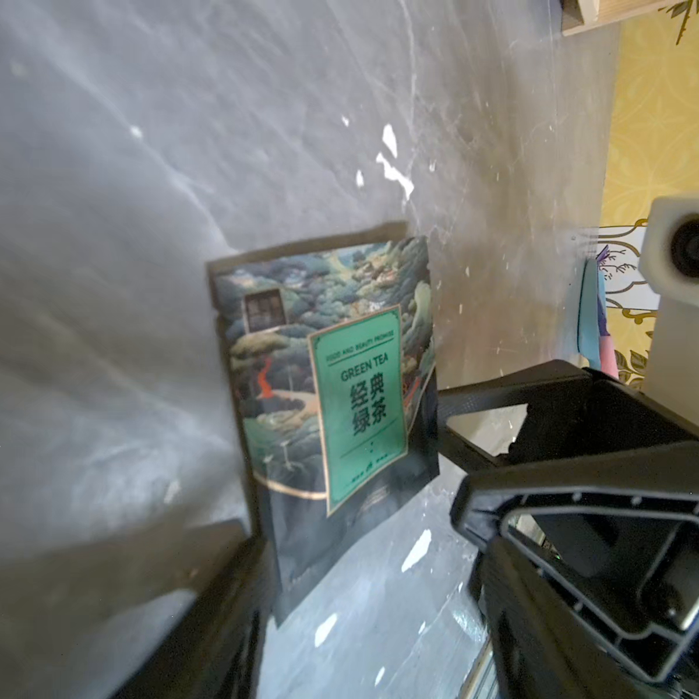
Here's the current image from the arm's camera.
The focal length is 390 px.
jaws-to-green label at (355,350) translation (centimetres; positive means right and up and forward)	-0.5, +3.4, +3.8
